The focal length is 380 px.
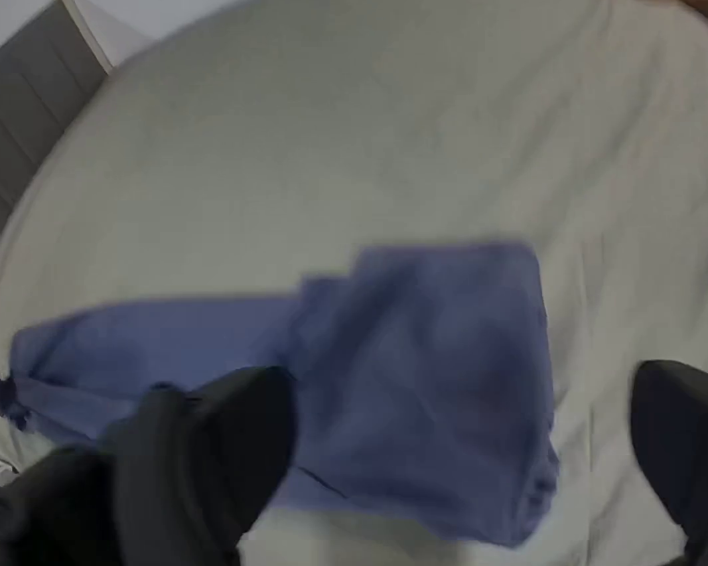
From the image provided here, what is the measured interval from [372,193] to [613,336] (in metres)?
0.214

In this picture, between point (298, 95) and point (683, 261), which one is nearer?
point (683, 261)

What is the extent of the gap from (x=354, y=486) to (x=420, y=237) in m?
0.175

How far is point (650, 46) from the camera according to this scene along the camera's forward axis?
0.271 meters

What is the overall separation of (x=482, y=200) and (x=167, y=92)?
2.191ft

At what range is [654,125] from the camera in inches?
9.11

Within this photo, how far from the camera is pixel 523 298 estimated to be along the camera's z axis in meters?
0.220

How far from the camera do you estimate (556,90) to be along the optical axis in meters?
0.289

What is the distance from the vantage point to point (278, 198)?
1.144 ft

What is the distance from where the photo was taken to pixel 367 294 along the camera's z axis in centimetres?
26.3

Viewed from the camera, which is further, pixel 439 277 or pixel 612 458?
pixel 439 277

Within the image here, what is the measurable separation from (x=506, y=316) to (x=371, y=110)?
26.1cm

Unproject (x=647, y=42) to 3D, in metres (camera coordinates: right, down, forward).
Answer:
(0.329, -0.271, 0.275)

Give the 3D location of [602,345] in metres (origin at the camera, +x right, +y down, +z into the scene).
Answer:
(0.144, 0.044, 0.191)

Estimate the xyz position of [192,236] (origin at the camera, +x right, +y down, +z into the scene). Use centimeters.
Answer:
(-16.7, -4.0, 37.1)

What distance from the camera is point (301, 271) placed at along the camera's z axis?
11.76 inches

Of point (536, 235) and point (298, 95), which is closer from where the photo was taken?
point (536, 235)

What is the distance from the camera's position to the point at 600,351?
7.49 inches

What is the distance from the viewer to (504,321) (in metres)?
0.218

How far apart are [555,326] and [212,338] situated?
0.252m

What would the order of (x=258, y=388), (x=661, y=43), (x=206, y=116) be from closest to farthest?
(x=258, y=388)
(x=661, y=43)
(x=206, y=116)

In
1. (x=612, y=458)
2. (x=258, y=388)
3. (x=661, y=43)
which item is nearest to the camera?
(x=258, y=388)

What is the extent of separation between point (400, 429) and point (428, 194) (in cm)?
17.6
